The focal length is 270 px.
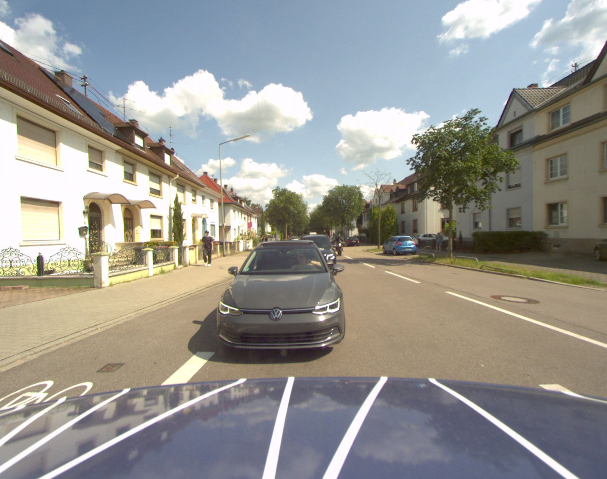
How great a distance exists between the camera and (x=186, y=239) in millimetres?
22539

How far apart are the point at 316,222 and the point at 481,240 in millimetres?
54179

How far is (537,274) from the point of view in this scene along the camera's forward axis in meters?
10.8

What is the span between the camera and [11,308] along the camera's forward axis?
607cm

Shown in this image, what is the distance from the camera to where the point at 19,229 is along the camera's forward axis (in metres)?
8.95

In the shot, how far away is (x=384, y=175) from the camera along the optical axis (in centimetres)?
2527

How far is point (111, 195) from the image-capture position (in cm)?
1354

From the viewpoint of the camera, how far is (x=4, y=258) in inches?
331

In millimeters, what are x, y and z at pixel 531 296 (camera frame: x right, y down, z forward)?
(5952, 1493, 7478)

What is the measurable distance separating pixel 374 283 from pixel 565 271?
858 centimetres

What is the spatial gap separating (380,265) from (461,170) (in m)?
5.94

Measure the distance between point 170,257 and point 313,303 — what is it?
10.3 meters

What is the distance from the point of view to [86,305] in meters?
6.35

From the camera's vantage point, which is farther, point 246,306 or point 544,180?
point 544,180

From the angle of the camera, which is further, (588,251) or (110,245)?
(588,251)

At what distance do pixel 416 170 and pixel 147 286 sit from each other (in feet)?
47.4

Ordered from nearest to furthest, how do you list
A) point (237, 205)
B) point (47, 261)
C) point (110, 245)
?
1. point (47, 261)
2. point (110, 245)
3. point (237, 205)

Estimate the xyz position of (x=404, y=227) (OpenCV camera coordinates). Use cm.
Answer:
(1562, -182, 4381)

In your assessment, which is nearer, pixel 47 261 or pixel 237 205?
pixel 47 261

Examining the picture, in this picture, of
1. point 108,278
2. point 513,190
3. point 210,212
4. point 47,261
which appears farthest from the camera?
point 210,212

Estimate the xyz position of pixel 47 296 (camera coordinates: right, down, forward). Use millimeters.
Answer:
(-7126, 1573, 7256)

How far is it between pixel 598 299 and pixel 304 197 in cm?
3804

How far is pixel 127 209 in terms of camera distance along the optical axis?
15151 mm
